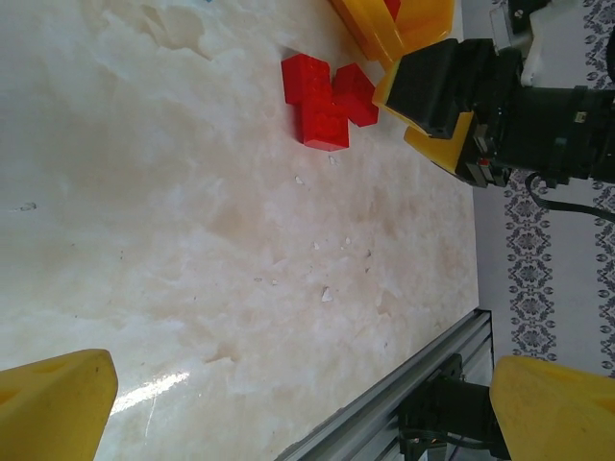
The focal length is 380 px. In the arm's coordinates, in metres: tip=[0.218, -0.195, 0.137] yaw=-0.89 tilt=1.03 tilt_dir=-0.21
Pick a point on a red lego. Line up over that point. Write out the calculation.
Red lego: pixel (353, 88)
Going straight down, the gripper lands at: (85, 327)
Gap right in the picture ≈ 0.187 m
Gap up in the picture ≈ 0.182 m
Picture right, in the arm's axes = (cos(yaw), sin(yaw)) = (cos(-0.89), sin(-0.89)) = (0.629, -0.777)
Picture up, in the arm's axes = (-sin(yaw), cos(yaw)) = (0.777, 0.629)
Move = gap right * picture right + gap up * picture up = 0.187 * (0.629, -0.777) + 0.182 * (0.777, 0.629) = (0.259, -0.031) m
New position = tip + move = (0.218, -0.195) + (0.259, -0.031) = (0.477, -0.226) m
Length of the move = sqrt(0.259^2 + (-0.031)^2) = 0.261 m
Lined up already (within 0.02 m)? 0.261 >= 0.02, so no
